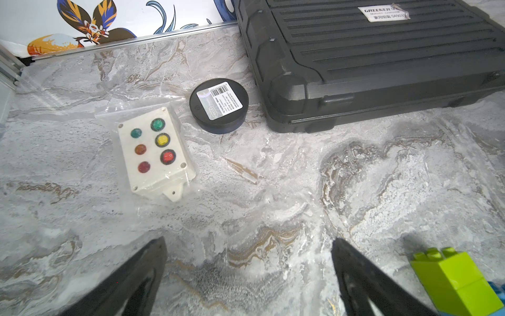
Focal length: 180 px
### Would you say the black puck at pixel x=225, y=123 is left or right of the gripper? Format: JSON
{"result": "left"}

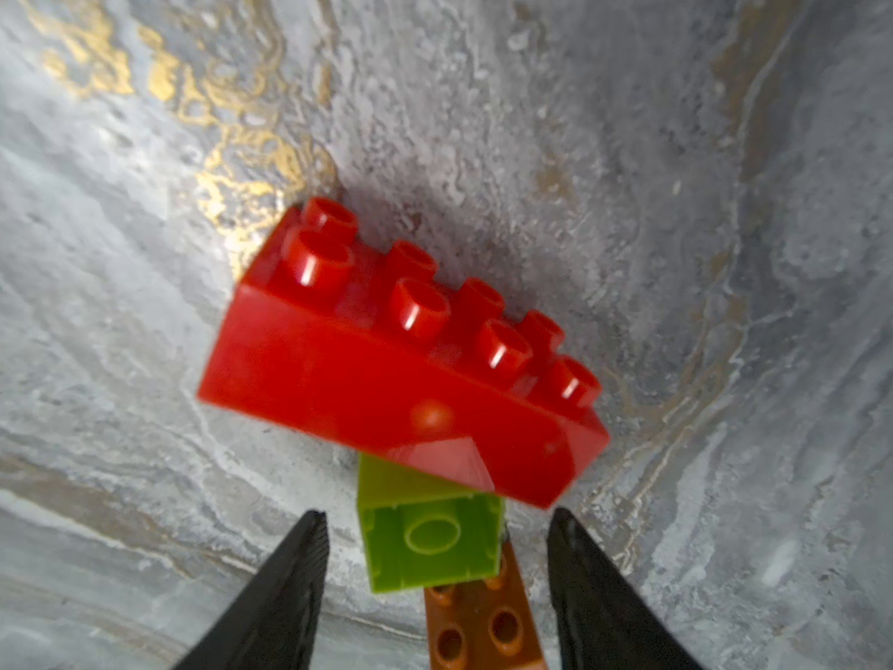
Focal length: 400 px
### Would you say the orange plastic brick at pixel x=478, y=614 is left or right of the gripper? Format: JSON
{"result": "right"}

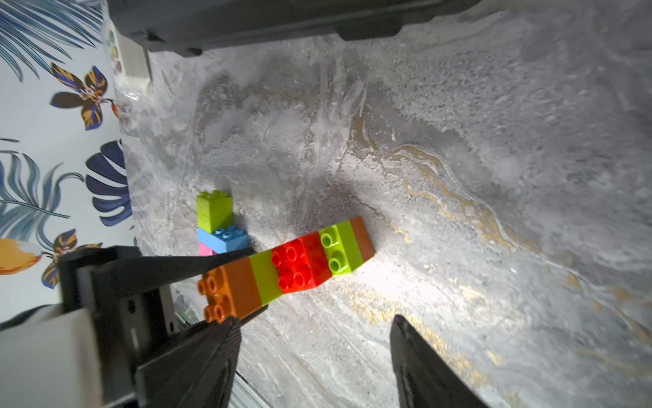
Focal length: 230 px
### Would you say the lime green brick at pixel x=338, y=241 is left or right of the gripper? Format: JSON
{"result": "right"}

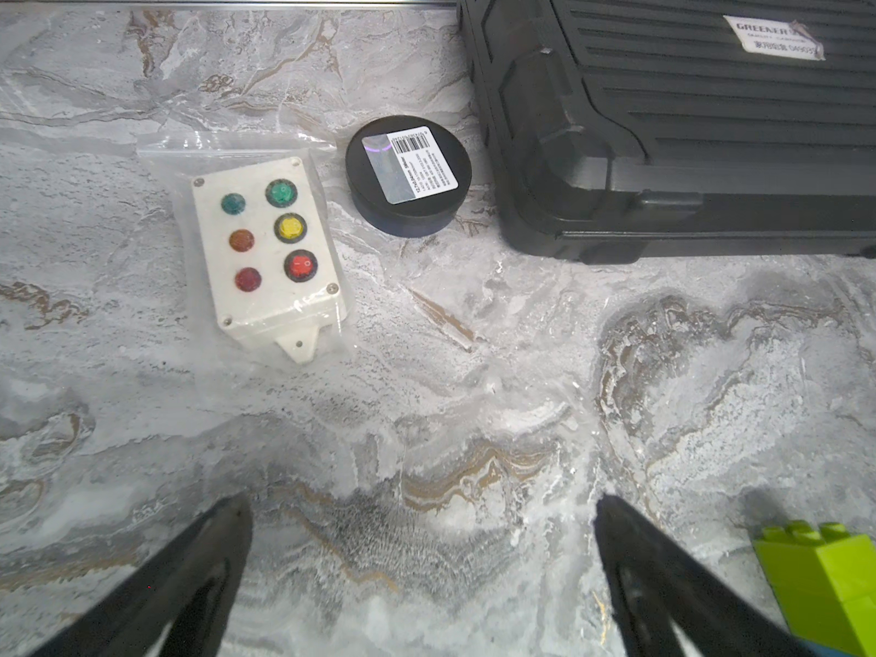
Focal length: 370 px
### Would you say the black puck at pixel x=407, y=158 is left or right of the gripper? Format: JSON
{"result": "left"}

